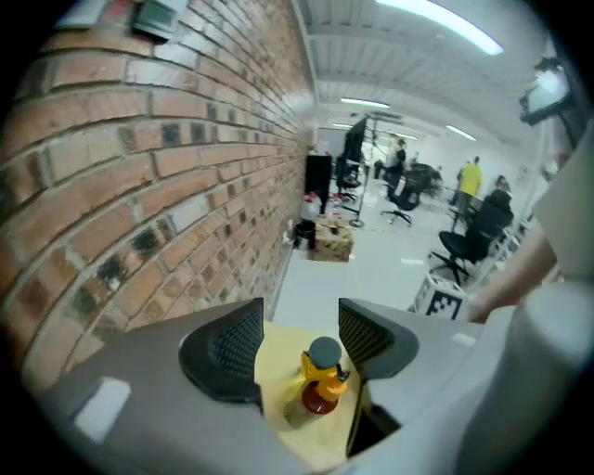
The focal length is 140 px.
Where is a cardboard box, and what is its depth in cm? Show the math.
Location: (332, 246)
Endpoints: (316, 238), (353, 240)
Size in pixels = √((353 − 316)² + (240 − 238)²) = 37 px
Real size ≈ 39.2 cm
Distance from the camera = focal length × real size ÷ size in pixels = 140 × 39.2 ÷ 37 = 148.3 cm
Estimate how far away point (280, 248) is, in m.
1.17
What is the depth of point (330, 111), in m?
3.29
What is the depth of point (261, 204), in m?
0.70
